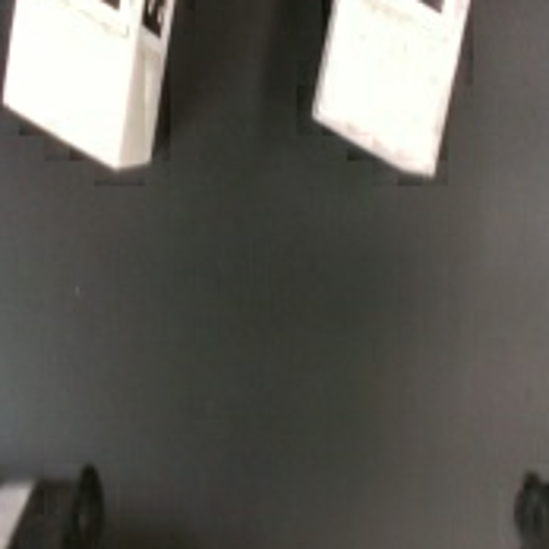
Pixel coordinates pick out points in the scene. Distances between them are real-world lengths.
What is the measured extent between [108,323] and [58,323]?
16mm

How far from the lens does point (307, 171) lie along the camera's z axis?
155 millimetres

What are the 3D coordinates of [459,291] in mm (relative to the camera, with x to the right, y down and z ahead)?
(58, 3, 158)

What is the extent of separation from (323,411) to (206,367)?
3.9 centimetres

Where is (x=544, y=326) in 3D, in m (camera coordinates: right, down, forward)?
(0.085, 0.009, 0.158)

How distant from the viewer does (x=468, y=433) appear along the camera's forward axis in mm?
161

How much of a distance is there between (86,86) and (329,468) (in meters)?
0.098

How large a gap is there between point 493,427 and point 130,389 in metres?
0.117

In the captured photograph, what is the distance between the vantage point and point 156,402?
16.2 cm

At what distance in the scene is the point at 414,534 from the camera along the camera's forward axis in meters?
0.164

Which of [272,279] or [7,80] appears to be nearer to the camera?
[7,80]

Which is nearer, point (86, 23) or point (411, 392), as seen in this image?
point (86, 23)

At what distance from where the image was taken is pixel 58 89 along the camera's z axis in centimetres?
12.5

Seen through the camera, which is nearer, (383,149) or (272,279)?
(383,149)

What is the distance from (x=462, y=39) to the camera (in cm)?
15.2

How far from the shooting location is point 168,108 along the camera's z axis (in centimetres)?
15.4

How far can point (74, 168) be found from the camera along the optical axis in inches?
6.15

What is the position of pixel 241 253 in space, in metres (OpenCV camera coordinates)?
(-0.011, -0.004, 0.158)

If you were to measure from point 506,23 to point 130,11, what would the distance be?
0.361ft

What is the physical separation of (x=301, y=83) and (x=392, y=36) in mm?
37

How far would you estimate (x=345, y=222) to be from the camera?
0.156m
